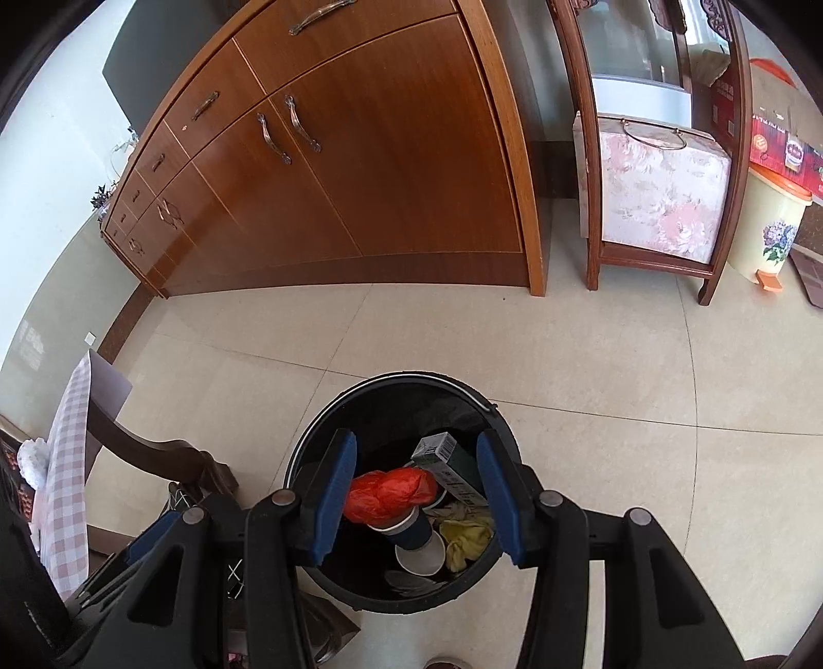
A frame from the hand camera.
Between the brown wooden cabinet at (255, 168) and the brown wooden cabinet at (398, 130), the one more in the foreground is the brown wooden cabinet at (398, 130).
